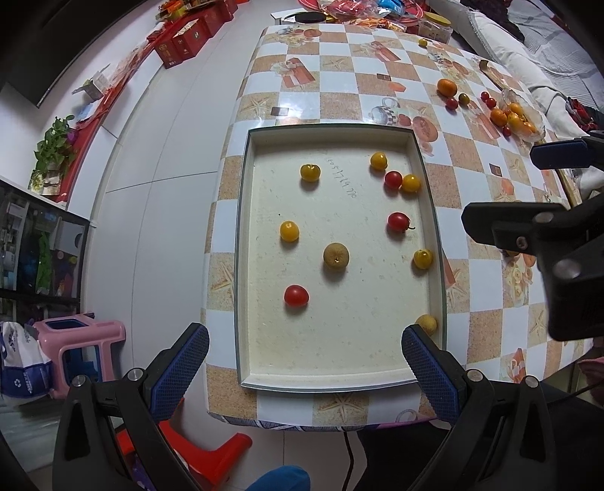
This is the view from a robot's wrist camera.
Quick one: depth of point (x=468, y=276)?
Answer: I'd estimate 235mm.
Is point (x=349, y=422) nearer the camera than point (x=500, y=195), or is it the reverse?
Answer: Point (x=349, y=422) is closer to the camera.
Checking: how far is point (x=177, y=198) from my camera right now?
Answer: Looks like 916mm.
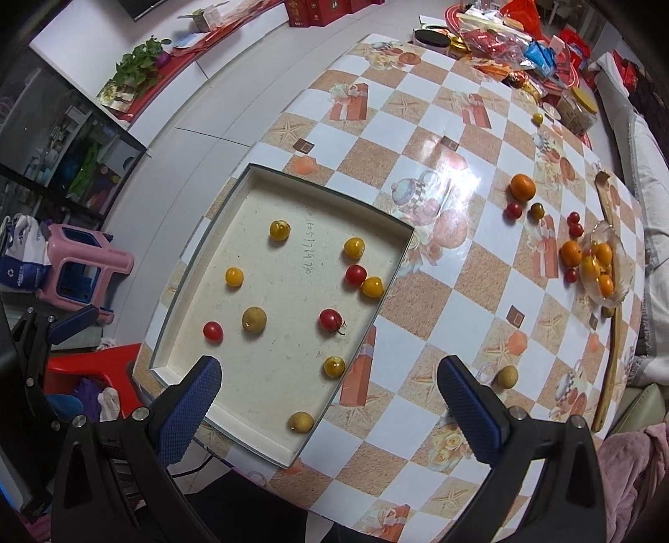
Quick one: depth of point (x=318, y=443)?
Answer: I'd estimate 255mm.
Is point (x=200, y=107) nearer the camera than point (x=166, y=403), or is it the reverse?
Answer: Point (x=166, y=403) is closer to the camera.
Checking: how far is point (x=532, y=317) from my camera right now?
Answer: Looks like 244mm.
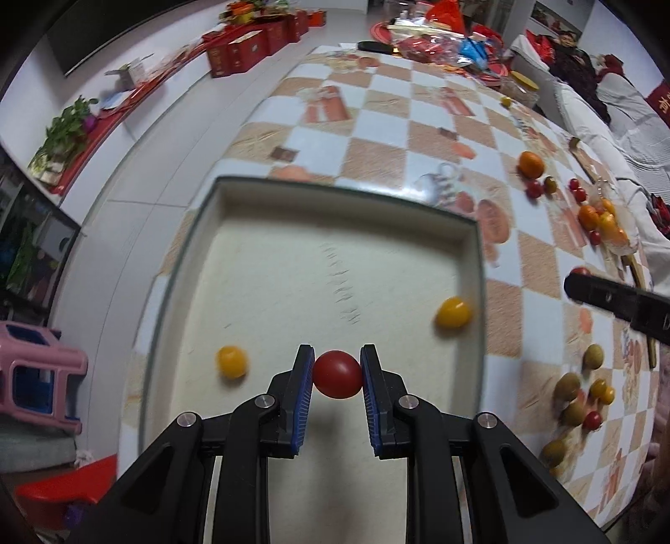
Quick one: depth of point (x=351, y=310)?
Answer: I'd estimate 177mm.
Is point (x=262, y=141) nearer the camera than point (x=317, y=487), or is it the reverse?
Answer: Point (x=317, y=487) is closer to the camera.
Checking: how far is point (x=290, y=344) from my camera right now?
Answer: Looks like 167mm.
